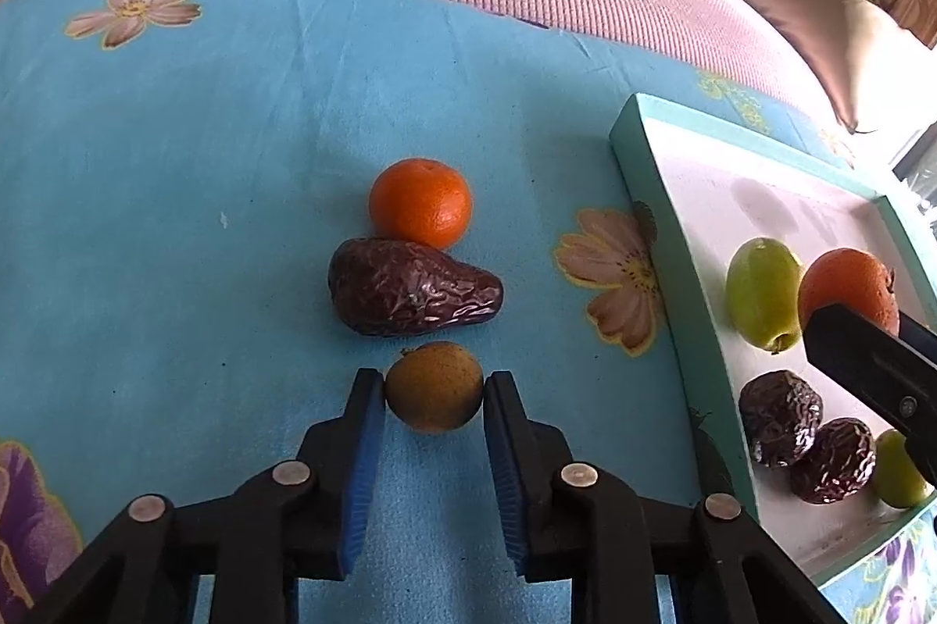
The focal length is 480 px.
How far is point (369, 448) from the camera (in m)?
0.10
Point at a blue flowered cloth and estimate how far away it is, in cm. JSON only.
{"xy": [75, 212], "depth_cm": 14.6}
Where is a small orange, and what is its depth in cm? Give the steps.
Position in the image: (418, 201)
Opposite edges: (371, 190), (471, 212)
Span in pixels = √((471 - 371)² + (212 - 190)²) = 102 px
Physical span ≈ 3.5 cm
Distance = focal length · physical span / span in pixels = 480 · 3.5 / 102 = 16.5 cm
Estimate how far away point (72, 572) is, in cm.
4.6
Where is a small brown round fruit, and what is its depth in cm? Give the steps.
Position in the image: (435, 384)
Opposite edges: (403, 420), (470, 353)
Span in pixels = √((470 - 403)² + (420 - 353)²) = 95 px
Physical span ≈ 2.4 cm
Distance = focal length · physical span / span in pixels = 480 · 2.4 / 95 = 12.1 cm
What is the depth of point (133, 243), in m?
0.15
